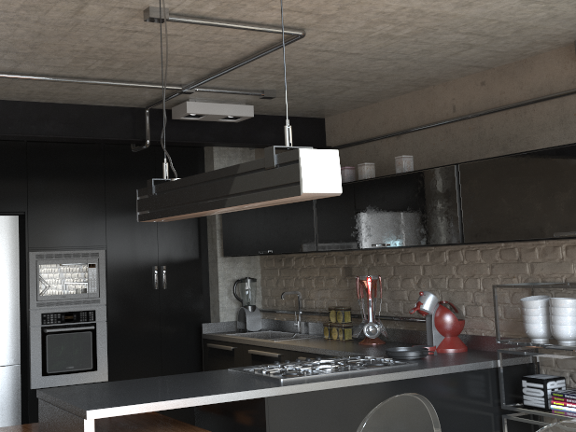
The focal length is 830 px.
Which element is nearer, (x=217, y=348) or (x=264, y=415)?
(x=264, y=415)

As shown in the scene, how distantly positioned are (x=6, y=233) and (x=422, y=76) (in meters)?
3.12

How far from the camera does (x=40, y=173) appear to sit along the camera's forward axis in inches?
236

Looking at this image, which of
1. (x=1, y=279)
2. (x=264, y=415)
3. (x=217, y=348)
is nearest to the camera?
(x=264, y=415)

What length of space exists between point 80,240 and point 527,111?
3.35 metres

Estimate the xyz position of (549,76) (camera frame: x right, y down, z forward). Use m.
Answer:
(1.33, -0.72, 4.33)

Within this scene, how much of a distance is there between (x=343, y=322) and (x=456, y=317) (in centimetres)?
101

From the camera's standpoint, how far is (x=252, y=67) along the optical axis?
4.30 metres

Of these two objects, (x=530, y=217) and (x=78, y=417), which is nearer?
(x=78, y=417)

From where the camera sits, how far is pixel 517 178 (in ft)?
13.2

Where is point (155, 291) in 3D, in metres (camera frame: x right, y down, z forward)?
(-1.03, 0.59, 6.42)

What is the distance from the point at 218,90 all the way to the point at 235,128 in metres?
0.88

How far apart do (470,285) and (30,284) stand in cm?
308

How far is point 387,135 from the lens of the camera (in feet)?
17.5

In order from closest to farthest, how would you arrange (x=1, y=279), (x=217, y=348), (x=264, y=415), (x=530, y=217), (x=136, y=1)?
(x=136, y=1), (x=264, y=415), (x=530, y=217), (x=1, y=279), (x=217, y=348)

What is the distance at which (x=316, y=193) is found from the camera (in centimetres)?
210

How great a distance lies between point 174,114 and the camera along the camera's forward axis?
5100 mm

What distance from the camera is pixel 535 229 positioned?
155 inches

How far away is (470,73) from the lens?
4.75 meters

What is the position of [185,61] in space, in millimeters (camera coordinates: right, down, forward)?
(-512, -775, 4071)

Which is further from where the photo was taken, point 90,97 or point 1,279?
point 1,279

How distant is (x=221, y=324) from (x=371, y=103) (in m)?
2.18

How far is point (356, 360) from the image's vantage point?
14.0ft
